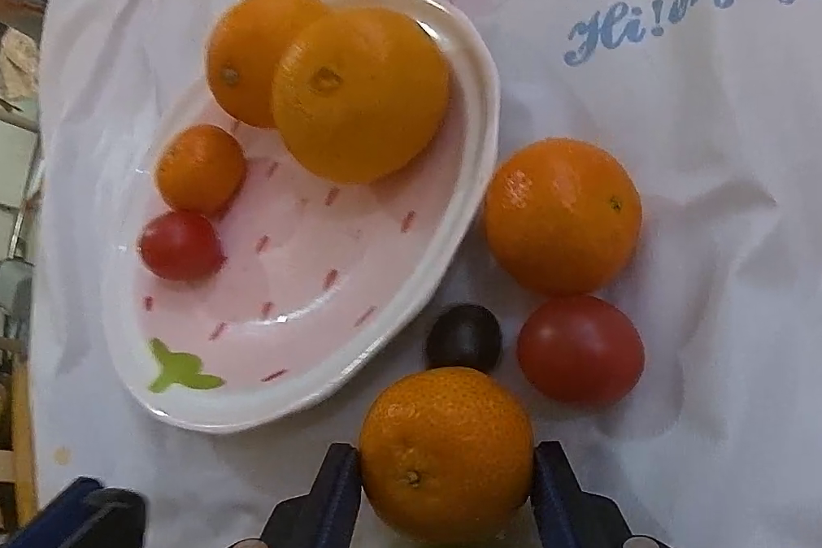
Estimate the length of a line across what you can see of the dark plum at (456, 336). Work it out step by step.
Real size ≈ 2.1 cm
Edge pixels: (428, 334), (502, 341)
Apparent size = √((502 - 428)² + (341 - 334)²) = 74 px
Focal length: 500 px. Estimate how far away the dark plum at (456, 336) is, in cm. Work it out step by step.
Depth = focal length × real size / apparent size = 500 × 2.1 / 74 = 14.2 cm
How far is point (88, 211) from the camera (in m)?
0.241
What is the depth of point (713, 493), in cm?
10.6
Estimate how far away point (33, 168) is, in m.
1.736
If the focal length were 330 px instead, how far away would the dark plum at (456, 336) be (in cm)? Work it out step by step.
Depth = focal length × real size / apparent size = 330 × 2.1 / 74 = 9.4 cm
